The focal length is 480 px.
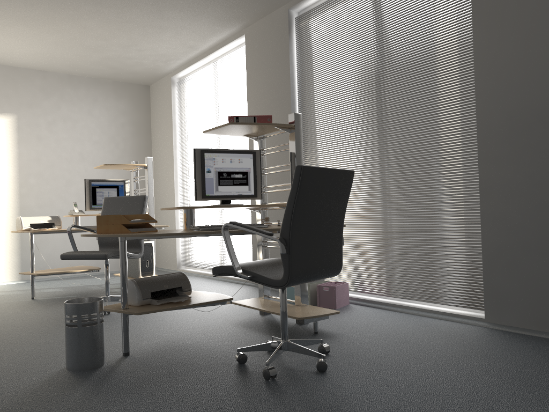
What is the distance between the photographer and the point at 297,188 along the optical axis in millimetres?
2258

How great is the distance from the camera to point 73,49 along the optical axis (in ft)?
19.8

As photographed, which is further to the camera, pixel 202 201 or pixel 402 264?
pixel 202 201

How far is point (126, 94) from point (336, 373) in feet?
20.8

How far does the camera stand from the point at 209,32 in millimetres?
5616

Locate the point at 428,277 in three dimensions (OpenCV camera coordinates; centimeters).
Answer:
(120, 56, 370)

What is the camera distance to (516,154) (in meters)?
3.08

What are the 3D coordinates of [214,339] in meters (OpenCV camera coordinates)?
(-0.40, 0.89, 3.15)

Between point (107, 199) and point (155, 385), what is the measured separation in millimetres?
2785

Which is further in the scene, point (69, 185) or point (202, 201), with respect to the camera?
point (69, 185)

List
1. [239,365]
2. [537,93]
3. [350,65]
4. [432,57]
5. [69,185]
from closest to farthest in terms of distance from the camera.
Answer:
[239,365] → [537,93] → [432,57] → [350,65] → [69,185]

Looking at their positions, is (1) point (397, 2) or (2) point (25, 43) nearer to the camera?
(1) point (397, 2)

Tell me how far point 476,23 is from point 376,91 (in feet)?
3.26

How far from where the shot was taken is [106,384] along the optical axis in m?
2.37

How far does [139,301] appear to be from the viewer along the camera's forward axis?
289 cm

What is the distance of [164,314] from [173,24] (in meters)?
3.24

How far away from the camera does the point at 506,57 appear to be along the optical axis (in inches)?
123

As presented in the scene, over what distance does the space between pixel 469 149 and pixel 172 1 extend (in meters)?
3.24

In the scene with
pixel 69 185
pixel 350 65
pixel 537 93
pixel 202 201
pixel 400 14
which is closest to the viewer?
pixel 537 93

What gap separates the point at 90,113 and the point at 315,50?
4055 millimetres

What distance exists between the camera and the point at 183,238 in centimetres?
706

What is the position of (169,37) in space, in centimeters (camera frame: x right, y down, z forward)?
(-127, -203, 574)

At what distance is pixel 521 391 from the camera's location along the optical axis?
2089mm
